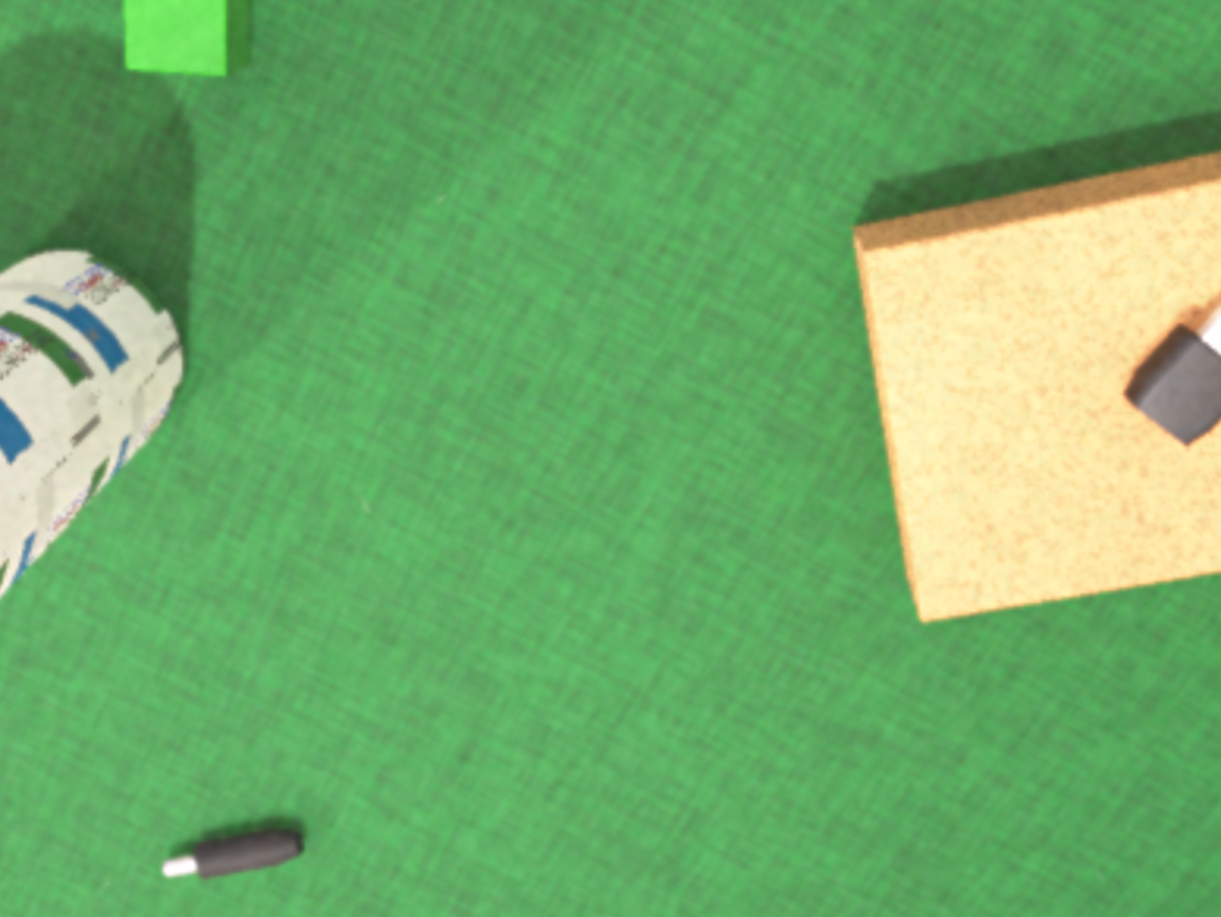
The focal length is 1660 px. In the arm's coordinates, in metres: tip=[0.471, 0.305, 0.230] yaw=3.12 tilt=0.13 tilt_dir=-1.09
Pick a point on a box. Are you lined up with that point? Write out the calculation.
Box: at (1153, 252)
Going straight down, the gripper lands at: (614, 123)
Error right in the picture ≈ 0.121 m
Error up in the picture ≈ -0.022 m
Picture right, in the arm's axes = (cos(yaw), sin(yaw)) = (cos(3.12), sin(3.12)) = (-1.000, 0.022)
Picture up, in the arm's axes = (-sin(yaw), cos(yaw)) = (-0.022, -1.000)
Move = error right × picture right + error up × picture up = 0.121 × (-1.000, 0.022) + (-0.022) × (-0.022, -1.000) = (-0.121, 0.025) m
Target = tip + move = (0.471, 0.305) + (-0.121, 0.025) = (0.350, 0.330) m
Length of the move = √((-0.121)² + 0.025²) = 0.124 m
Lined up (within 0.02 m)? 0.124 ≥ 0.02, so no
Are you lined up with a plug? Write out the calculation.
Plug: at (1197, 375)
Going straight down, the gripper lands at: (614, 123)
Error right in the picture ≈ 0.130 m
Error up in the picture ≈ -0.047 m
Picture right, in the arm's axes = (cos(yaw), sin(yaw)) = (cos(3.12), sin(3.12)) = (-1.000, 0.022)
Picture up, in the arm's axes = (-sin(yaw), cos(yaw)) = (-0.022, -1.000)
Move = error right × picture right + error up × picture up = 0.130 × (-1.000, 0.022) + (-0.047) × (-0.022, -1.000) = (-0.129, 0.050) m
Target = tip + move = (0.471, 0.305) + (-0.129, 0.050) = (0.342, 0.355) m
Length of the move = √((-0.129)² + 0.050²) = 0.138 m
Lined up (within 0.02 m)? 0.138 ≥ 0.02, so no
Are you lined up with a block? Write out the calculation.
Block: at (186, 17)
Going straight down, the gripper lands at: (614, 123)
Error right in the picture ≈ -0.096 m
Error up in the picture ≈ 0.026 m
Picture right, in the arm's axes = (cos(yaw), sin(yaw)) = (cos(3.12), sin(3.12)) = (-1.000, 0.022)
Picture up, in the arm's axes = (-sin(yaw), cos(yaw)) = (-0.022, -1.000)
Move = error right × picture right + error up × picture up = -0.096 × (-1.000, 0.022) + 0.026 × (-0.022, -1.000) = (0.095, -0.028) m
Target = tip + move = (0.471, 0.305) + (0.095, -0.028) = (0.566, 0.277) m
Length of the move = √(0.095² + (-0.028)²) = 0.099 m
Lined up (within 0.02 m)? 0.099 ≥ 0.02, so no
